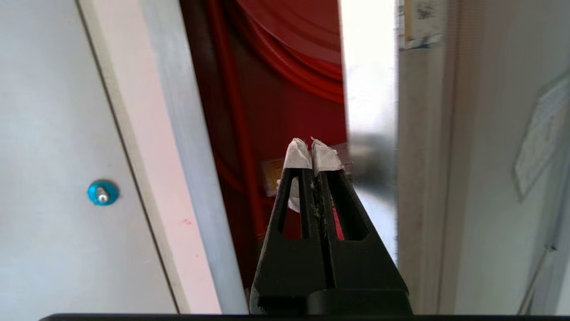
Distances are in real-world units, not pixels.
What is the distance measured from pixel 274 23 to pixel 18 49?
400 millimetres

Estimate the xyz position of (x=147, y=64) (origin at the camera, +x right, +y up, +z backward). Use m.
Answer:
(-0.218, 0.155, -0.460)

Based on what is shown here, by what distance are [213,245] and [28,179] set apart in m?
0.37

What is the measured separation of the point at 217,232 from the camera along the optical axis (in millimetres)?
366

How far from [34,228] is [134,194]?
175 mm

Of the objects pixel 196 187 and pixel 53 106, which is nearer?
pixel 196 187

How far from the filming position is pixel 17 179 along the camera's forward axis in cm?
48.5

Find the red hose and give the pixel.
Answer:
(289, 53)

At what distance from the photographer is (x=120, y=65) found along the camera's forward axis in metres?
0.45

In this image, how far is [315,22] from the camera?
372mm

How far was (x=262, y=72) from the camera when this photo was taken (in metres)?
0.48

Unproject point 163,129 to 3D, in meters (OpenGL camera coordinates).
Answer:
(-0.206, 0.055, -0.492)

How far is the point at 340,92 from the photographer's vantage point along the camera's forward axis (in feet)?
1.50

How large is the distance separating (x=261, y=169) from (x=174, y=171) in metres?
0.16

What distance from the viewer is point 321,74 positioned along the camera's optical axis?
438mm

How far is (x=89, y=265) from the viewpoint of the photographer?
555 mm

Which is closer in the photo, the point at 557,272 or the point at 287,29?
the point at 287,29
